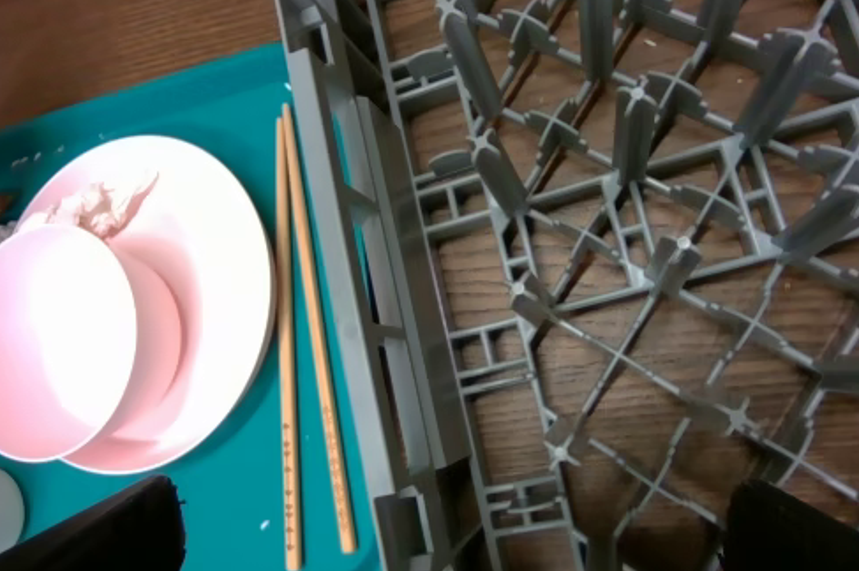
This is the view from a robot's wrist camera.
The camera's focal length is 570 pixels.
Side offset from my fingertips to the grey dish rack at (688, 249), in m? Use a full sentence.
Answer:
I need to move sideways to line up with the grey dish rack at (688, 249), and the move is 0.069 m right.
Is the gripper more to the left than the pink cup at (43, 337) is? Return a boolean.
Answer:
false
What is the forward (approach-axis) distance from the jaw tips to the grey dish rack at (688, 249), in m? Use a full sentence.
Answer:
Ignoring sideways offset, the grey dish rack at (688, 249) is ahead of the fingertips along the gripper's axis by 0.088 m.
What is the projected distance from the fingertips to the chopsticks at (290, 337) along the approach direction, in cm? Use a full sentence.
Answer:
Only counting the approach direction, the chopsticks at (290, 337) is forward of the fingertip plane by 19.2 cm.
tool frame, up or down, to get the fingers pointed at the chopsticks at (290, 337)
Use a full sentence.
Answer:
To aim directly at the chopsticks at (290, 337), the end effector must shift, in its own frame, down.
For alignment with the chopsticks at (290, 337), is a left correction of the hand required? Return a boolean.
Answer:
true
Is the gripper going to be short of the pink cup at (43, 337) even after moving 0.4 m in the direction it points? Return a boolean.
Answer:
false
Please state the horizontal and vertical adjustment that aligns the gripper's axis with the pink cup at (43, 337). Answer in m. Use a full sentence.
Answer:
To center the pink cup at (43, 337) on the tool axis, the gripper moves 0.246 m left and 0.091 m down.
